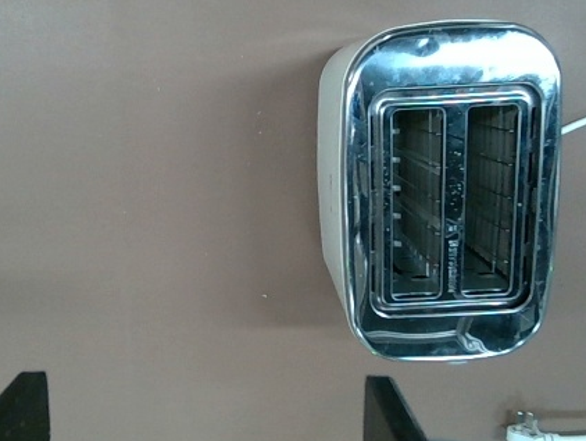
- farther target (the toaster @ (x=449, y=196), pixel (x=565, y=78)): pixel (x=565, y=78)
